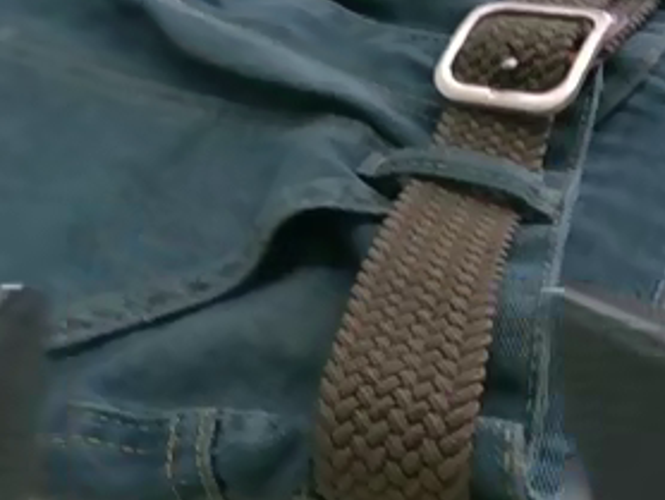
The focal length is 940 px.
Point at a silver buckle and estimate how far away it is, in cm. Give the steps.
Position in the image: (551, 101)
Edge pixels: (448, 47), (590, 65)
Size in the image = √((590 - 448)² + (65 - 47)²) = 143 px
Physical size ≈ 4.1 cm
Depth = focal length × physical size / size in the image = 940 × 4.1 / 143 = 27.0 cm
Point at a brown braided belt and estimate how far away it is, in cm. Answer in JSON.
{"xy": [403, 383], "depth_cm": 18.7}
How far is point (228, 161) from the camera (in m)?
0.292
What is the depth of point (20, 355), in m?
0.085
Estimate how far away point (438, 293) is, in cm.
20.3
